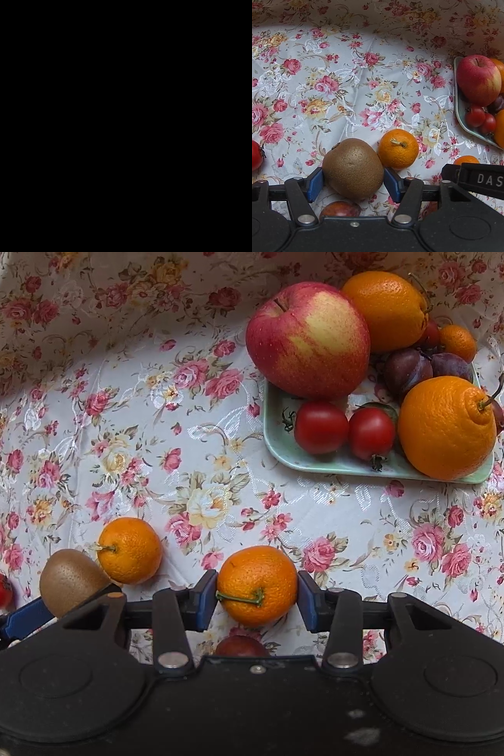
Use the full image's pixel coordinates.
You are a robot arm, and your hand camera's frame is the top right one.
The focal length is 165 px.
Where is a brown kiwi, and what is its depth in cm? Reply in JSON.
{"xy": [353, 168], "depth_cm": 12.3}
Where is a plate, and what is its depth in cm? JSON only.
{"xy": [461, 108], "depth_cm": 20.8}
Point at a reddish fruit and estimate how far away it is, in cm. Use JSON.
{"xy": [340, 209], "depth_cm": 14.0}
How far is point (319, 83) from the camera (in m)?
0.188
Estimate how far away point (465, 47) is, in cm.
21.4
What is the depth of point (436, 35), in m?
0.213
